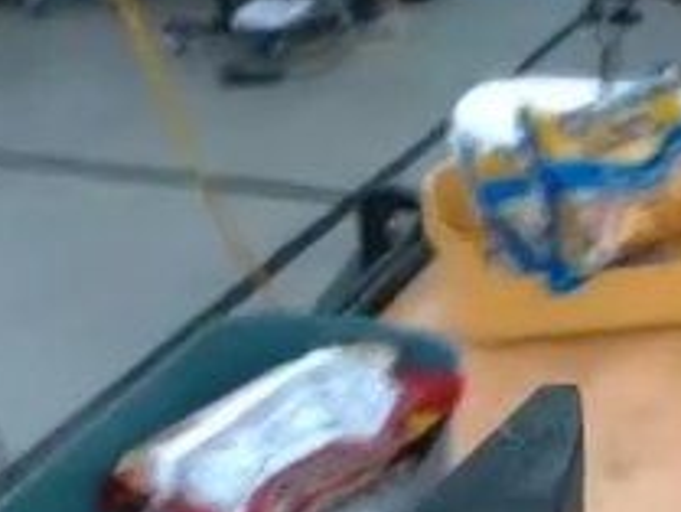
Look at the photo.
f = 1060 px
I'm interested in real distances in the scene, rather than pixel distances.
**Question:** Distance between the point at <307, 500> and the point at <1, 83> please
**Answer:** 14.4 ft

**Question:** From this vantage point, how far off is the point at <1, 83>?
**Answer:** 15.0 ft

**Question:** Find the depth of the point at <307, 500>.
**Answer:** 1.5 ft

**Question:** need distance the point at <434, 347> to the point at <99, 347>
**Answer:** 6.7 ft

**Question:** In terms of depth, which comes first from the camera: the point at <43, 1> or the point at <99, 347>?
**Answer:** the point at <99, 347>

**Question:** I'm trying to figure out if the point at <317, 63> or the point at <301, 402> is closer to the camera. Which?
**Answer:** the point at <301, 402>

